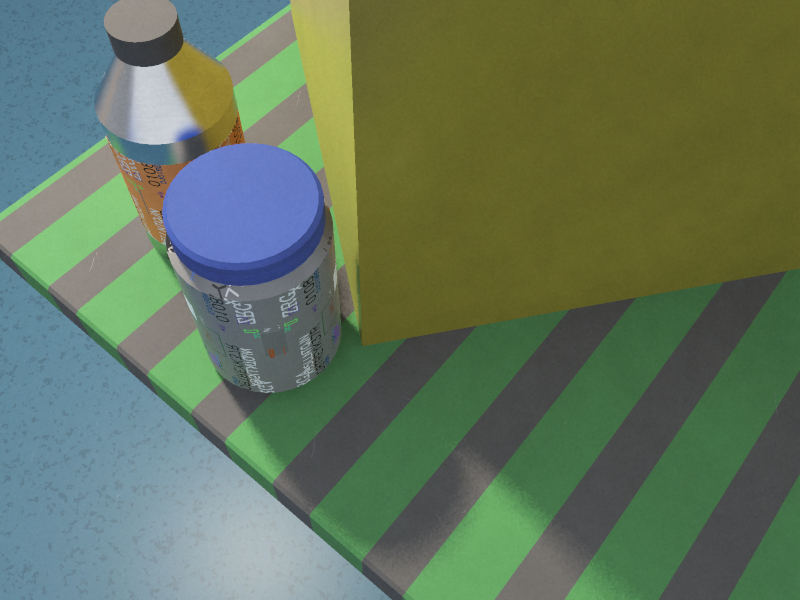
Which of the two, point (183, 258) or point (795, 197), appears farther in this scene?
point (795, 197)

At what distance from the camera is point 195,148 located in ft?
1.181

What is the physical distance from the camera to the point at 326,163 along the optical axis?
0.446 m

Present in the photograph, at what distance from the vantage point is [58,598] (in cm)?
104.4

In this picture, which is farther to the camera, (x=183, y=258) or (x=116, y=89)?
(x=116, y=89)

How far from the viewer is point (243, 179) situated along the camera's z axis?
12.64 inches

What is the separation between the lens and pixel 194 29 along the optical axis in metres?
1.619

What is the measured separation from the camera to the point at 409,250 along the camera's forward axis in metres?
0.344

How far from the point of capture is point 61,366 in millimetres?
1219

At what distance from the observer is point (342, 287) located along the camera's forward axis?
0.428 metres

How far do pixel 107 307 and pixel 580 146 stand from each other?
25.8 centimetres

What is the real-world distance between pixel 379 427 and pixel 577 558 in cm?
10.9

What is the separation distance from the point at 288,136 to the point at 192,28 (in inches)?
50.17

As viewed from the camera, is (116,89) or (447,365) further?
(447,365)

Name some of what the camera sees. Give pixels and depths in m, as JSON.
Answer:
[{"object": "jar", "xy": [256, 264], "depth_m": 0.301}]

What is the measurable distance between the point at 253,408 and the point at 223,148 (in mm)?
131

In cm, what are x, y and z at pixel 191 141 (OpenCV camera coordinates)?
(-9.3, -7.1, 35.5)

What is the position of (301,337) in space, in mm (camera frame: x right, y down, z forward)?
(-44, 17, 354)
